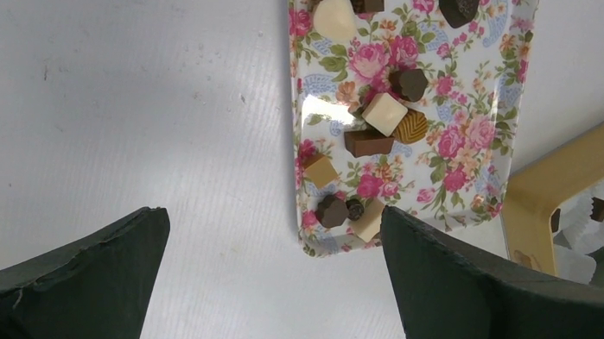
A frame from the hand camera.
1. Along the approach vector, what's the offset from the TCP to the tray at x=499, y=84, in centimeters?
19.1 centimeters
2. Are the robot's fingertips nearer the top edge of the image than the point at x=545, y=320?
yes
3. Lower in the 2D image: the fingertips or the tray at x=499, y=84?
the fingertips
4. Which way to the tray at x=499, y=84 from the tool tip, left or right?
right
